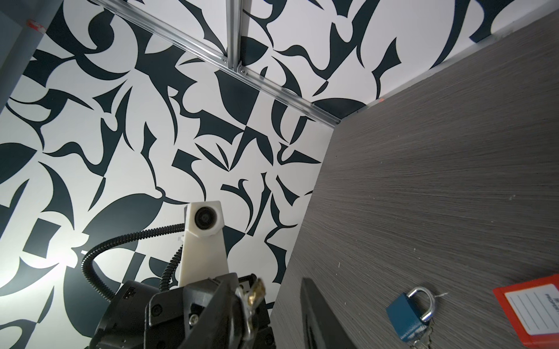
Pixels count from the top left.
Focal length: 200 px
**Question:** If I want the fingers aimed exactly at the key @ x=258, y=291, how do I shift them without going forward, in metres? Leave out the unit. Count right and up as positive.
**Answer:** -0.003, -0.005

